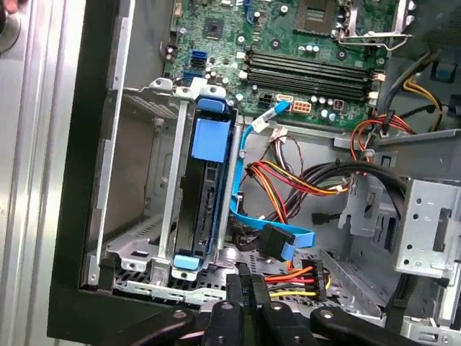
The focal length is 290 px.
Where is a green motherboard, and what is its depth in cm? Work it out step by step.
Location: (271, 50)
Endpoints: (170, 40), (382, 69)
Size in the image = √((382 - 170)² + (69 - 40)²) = 214 px
Real size ≈ 23.6 cm
Distance = focal length × real size / size in the image = 290 × 23.6 / 214 = 32.0 cm
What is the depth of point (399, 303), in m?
0.177
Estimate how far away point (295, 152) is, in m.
0.336
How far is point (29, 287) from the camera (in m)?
0.365
